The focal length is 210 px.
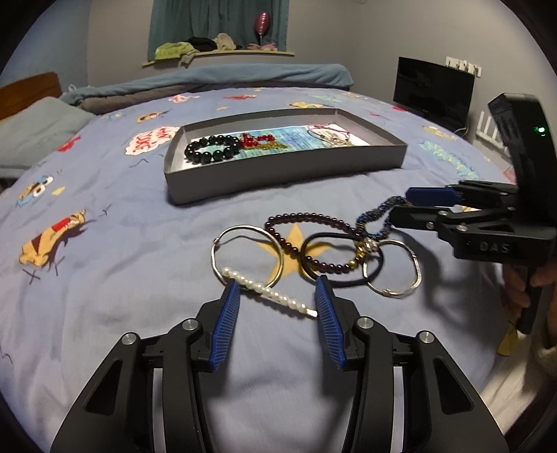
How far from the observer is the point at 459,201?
13.6 cm

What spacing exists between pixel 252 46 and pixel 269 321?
9.513 feet

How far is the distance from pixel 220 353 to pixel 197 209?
0.140m

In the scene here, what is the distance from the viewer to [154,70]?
1433 millimetres

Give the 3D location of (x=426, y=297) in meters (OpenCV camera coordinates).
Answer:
(0.104, 0.048, 0.120)

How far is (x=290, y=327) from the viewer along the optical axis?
11.0 centimetres

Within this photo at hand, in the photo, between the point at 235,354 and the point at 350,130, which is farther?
the point at 350,130

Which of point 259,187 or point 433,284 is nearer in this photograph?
point 433,284

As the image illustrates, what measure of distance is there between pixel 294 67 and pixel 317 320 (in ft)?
4.537

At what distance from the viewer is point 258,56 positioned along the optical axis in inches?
68.61

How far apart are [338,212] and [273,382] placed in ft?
0.458

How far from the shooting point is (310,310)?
0.378 feet

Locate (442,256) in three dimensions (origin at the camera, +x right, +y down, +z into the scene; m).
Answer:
(0.138, 0.022, 0.142)

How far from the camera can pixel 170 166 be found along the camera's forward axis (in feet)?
0.689

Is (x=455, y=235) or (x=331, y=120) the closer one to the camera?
(x=455, y=235)

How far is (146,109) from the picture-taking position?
62.5 centimetres

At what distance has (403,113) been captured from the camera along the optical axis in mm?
688

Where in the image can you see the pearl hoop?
(266, 291)
